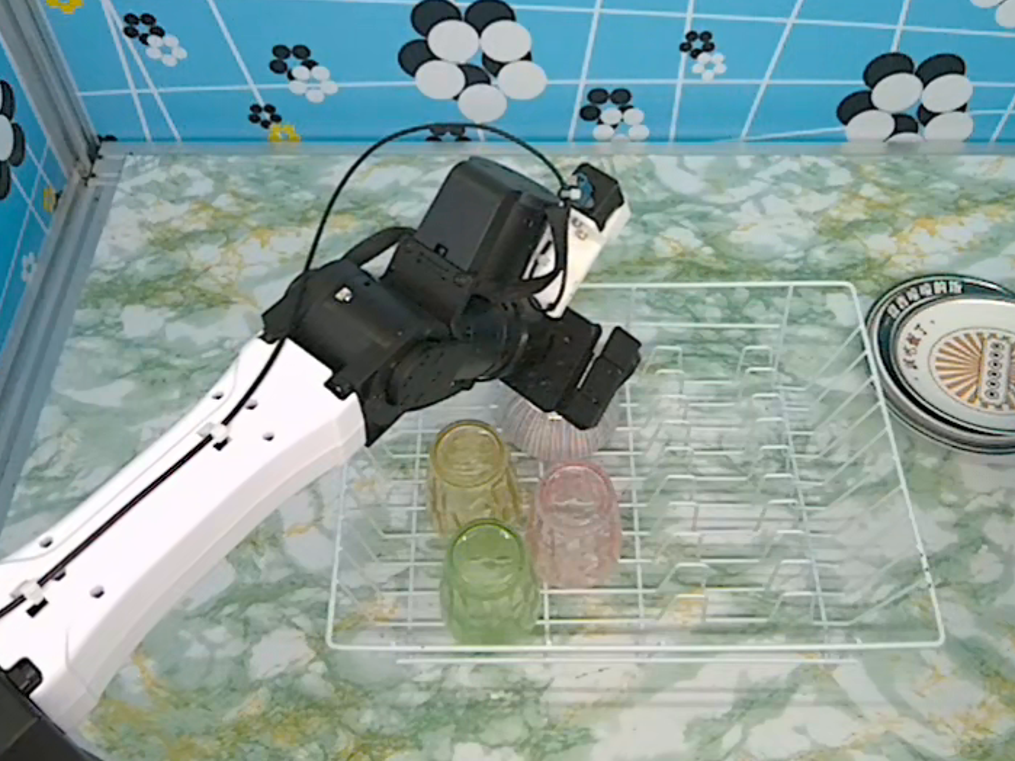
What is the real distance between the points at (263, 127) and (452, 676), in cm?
66.6
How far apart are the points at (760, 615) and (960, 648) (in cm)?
16.2
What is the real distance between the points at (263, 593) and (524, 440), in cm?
25.6
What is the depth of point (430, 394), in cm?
54.8
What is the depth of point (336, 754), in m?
0.823
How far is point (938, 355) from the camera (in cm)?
101.1
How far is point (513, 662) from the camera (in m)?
0.865
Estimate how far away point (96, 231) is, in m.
1.166
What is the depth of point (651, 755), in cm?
82.5
